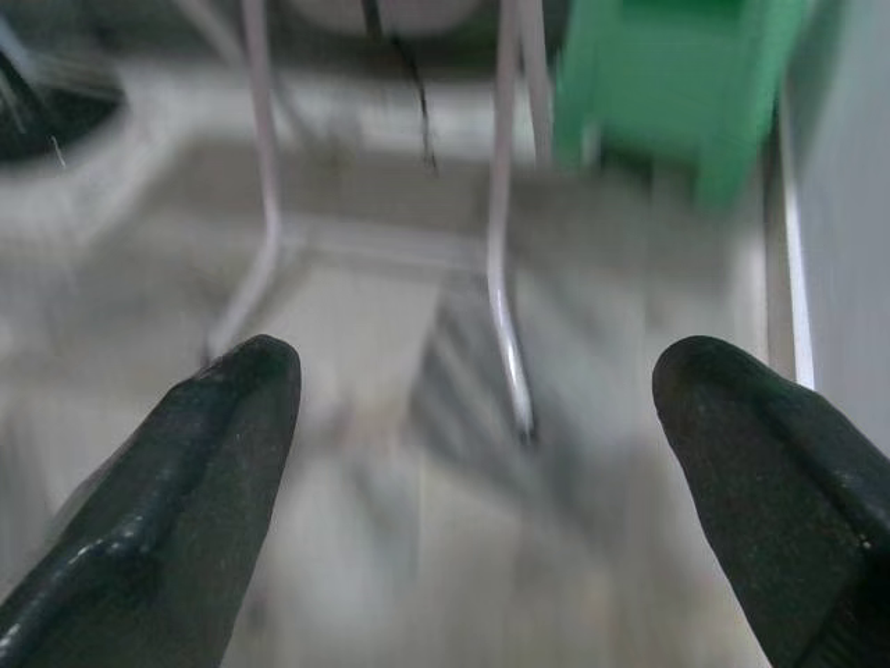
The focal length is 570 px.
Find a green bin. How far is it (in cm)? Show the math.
Position in the image: (666, 85)
Edge pixels: (563, 45), (772, 104)
Apparent span = √((772 - 563)² + (104 - 45)²) = 217 px
True span ≈ 33.9 cm
Depth = focal length · true span / apparent span = 570 · 33.9 / 217 = 89.0 cm
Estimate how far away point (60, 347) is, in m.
0.952
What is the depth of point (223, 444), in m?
0.067
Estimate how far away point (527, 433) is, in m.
0.781
